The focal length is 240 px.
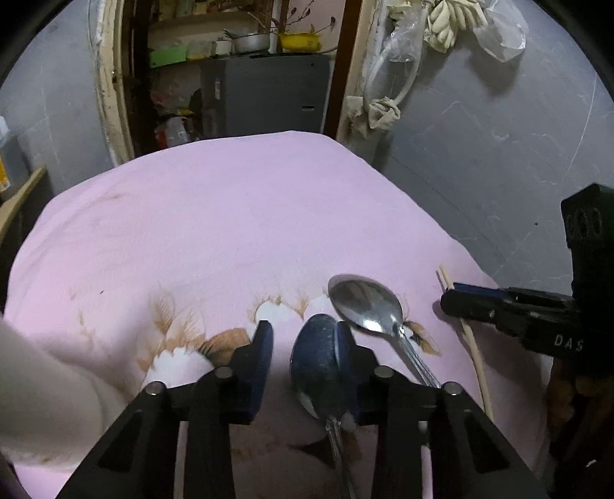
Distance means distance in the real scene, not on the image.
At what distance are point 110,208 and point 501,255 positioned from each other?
787mm

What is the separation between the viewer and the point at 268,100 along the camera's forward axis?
0.806 metres

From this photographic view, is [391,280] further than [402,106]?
No

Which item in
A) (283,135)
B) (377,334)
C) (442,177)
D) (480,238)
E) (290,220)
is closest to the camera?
(377,334)

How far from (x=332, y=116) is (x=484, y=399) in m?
0.894

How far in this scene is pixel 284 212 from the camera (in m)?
0.193

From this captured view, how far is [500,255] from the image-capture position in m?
0.479

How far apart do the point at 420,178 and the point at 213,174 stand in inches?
26.64

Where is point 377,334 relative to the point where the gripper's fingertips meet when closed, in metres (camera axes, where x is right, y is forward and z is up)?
(0.045, 0.004, -0.006)

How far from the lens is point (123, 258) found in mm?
138

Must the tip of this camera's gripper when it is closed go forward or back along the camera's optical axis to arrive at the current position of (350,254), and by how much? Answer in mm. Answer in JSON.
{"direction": "forward", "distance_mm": 44}

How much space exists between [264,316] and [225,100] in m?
0.944

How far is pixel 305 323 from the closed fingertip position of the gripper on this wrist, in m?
0.005

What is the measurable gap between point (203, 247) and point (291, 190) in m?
0.102

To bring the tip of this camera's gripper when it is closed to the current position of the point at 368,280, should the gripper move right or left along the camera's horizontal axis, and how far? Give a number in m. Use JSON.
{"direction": "right", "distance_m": 0.045}

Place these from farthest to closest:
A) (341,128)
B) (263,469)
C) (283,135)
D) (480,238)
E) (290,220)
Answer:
(341,128) → (480,238) → (283,135) → (290,220) → (263,469)

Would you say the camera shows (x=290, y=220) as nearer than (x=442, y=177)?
Yes

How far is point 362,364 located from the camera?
0.084m

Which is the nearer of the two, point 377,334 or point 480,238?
point 377,334

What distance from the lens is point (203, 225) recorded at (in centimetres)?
17.1

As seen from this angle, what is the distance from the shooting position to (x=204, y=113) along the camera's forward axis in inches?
40.12

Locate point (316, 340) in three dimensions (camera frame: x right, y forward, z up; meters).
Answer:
(0.006, 0.109, -0.034)

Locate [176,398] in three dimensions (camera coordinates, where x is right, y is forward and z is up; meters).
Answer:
(-0.043, 0.063, -0.044)

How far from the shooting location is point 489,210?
0.477 metres

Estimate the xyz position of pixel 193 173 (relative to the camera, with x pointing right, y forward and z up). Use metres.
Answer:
(-0.115, 0.214, 0.099)

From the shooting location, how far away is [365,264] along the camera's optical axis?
6.72 inches

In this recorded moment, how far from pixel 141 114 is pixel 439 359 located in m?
1.482
